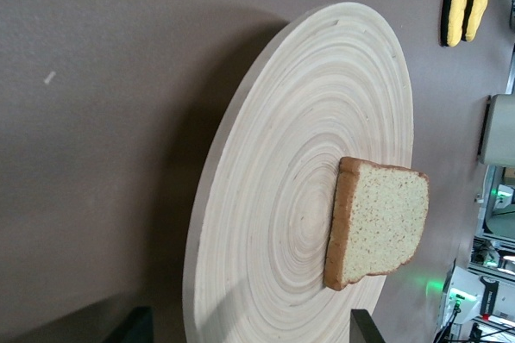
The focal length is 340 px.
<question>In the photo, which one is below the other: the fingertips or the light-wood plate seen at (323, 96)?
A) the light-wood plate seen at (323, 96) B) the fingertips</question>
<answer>B</answer>
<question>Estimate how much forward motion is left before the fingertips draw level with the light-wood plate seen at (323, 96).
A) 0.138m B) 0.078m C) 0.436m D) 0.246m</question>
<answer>B</answer>
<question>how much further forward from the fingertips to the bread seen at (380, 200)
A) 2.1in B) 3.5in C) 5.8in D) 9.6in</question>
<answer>C</answer>
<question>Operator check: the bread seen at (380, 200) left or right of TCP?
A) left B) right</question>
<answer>B</answer>
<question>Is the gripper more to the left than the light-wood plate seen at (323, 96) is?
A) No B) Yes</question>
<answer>B</answer>
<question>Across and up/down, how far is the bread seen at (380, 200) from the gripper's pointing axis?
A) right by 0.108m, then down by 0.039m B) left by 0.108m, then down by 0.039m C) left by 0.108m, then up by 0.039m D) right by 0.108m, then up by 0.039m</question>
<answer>D</answer>
